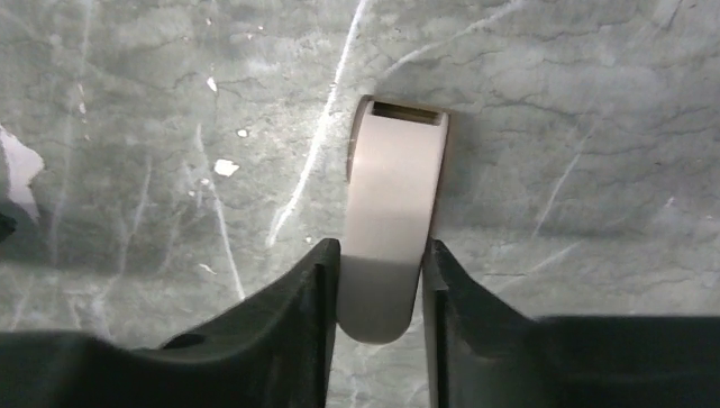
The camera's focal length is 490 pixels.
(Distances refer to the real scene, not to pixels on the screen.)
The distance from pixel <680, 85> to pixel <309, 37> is 105 mm.
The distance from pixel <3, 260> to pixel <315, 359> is 168 mm.
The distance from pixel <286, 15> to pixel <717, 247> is 151 mm.
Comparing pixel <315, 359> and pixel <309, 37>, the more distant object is pixel <309, 37>.
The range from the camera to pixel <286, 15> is 141 mm.
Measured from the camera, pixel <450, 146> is 149 mm away.
